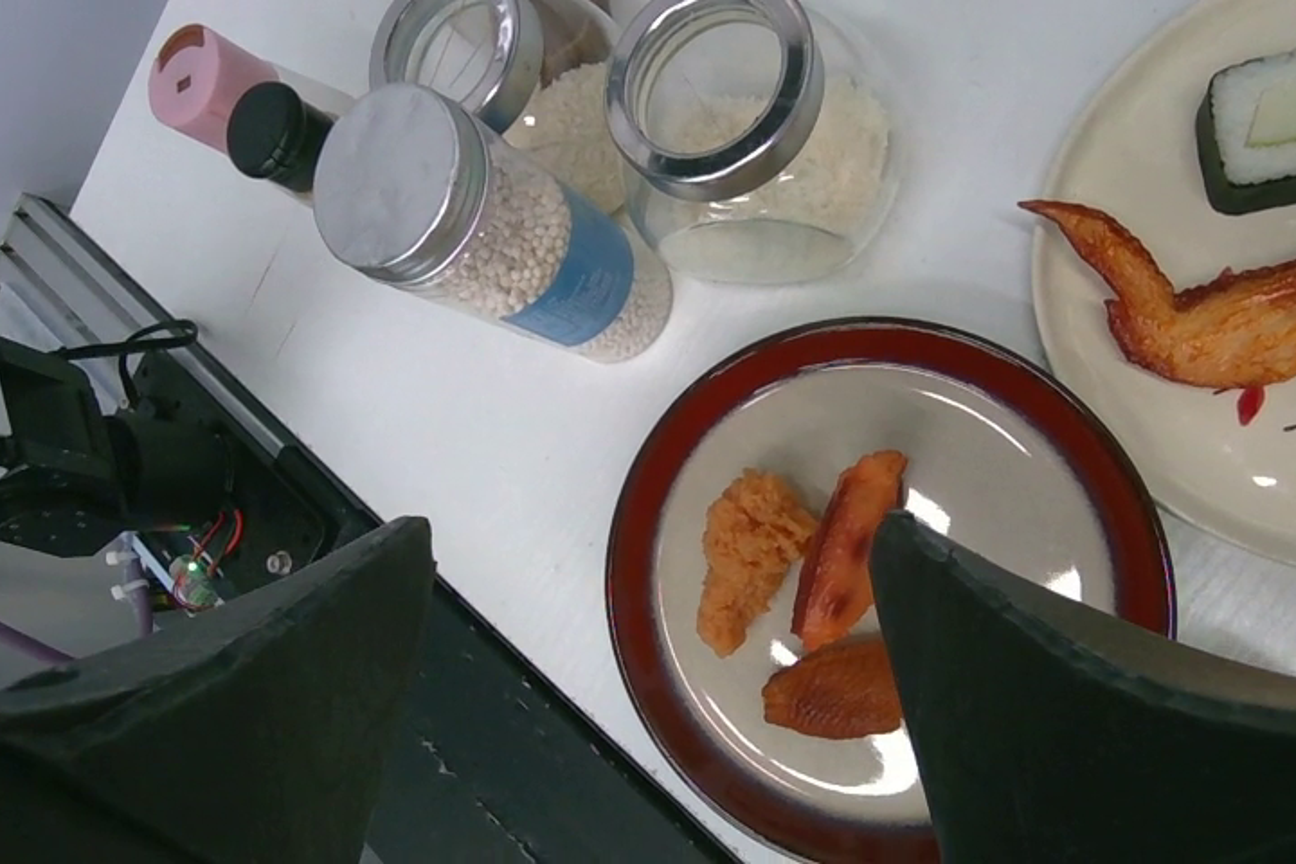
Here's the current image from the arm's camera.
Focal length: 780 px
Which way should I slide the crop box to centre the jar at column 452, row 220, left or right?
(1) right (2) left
(2)

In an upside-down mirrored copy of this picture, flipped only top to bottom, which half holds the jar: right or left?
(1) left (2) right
(1)

